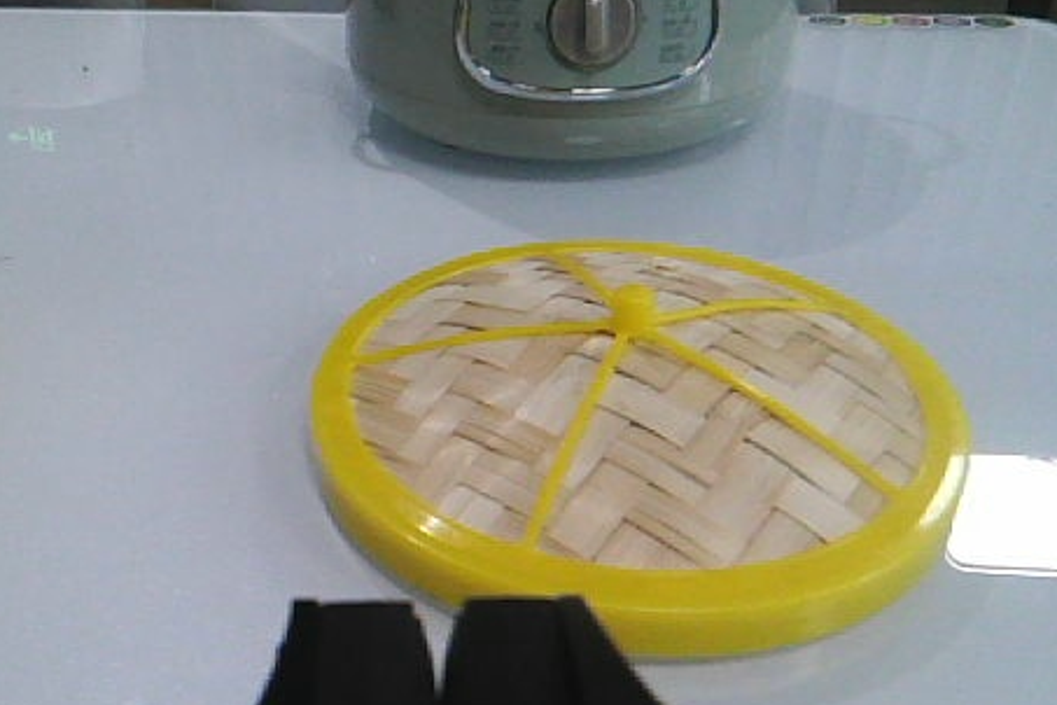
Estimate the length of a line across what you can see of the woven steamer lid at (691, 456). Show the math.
True size ≈ 21.1 cm
Opposite edges: (324, 356), (948, 527)
Size in pixels = √((948 − 324)² + (527 − 356)²) = 647 px
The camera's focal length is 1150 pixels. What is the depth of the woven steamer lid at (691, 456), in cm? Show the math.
Distance = focal length × true size / size in pixels = 1150 × 21.1 / 647 = 37.5 cm
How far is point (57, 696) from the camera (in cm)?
31.0
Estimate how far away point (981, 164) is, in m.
0.608
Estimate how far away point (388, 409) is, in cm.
38.1
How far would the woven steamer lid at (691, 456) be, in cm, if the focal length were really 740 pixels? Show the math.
Distance = focal length × true size / size in pixels = 740 × 21.1 / 647 = 24.1 cm
